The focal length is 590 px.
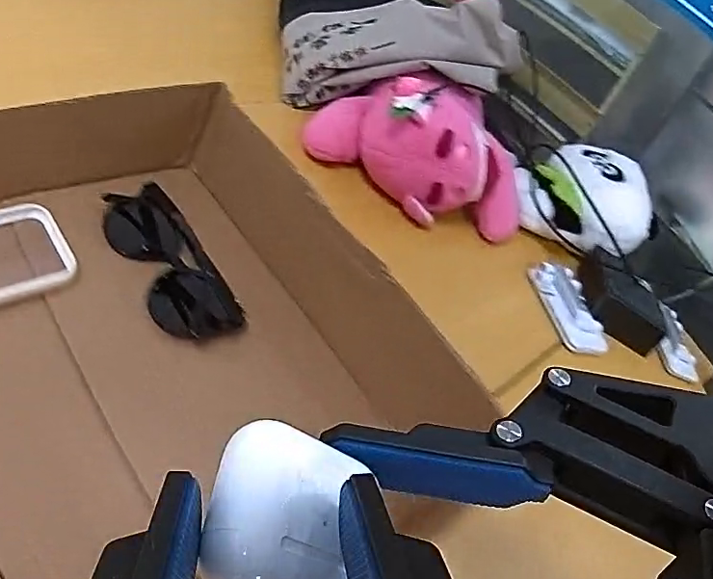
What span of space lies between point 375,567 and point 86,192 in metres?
0.39

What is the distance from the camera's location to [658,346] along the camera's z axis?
0.65 metres

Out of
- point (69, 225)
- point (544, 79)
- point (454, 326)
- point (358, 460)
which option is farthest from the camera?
point (544, 79)

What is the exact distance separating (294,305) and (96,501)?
0.20 m

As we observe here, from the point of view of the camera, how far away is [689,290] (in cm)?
75.1

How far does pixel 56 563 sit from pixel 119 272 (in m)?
0.20

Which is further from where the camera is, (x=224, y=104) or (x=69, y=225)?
(x=224, y=104)

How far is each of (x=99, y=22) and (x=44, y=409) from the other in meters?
0.55

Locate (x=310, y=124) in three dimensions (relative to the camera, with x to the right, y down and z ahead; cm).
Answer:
(-4.4, -16.9, 58.9)

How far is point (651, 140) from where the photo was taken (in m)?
0.74

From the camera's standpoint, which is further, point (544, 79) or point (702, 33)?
point (544, 79)

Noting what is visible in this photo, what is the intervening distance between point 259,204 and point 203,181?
74mm

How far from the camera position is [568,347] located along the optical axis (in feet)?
1.83

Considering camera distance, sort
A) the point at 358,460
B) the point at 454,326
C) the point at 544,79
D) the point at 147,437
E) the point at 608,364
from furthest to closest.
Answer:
the point at 544,79
the point at 608,364
the point at 454,326
the point at 147,437
the point at 358,460

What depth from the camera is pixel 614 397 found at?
0.528 ft

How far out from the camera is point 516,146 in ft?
2.67

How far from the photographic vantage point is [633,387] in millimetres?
163

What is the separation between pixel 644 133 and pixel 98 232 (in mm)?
714

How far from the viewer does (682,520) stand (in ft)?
0.41

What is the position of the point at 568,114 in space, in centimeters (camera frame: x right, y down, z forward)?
(31.9, -25.9, 81.0)

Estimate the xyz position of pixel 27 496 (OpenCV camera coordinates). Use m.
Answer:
(-0.160, 0.101, 0.245)

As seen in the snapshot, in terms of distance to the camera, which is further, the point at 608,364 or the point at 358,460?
the point at 608,364

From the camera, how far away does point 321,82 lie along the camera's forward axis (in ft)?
2.09
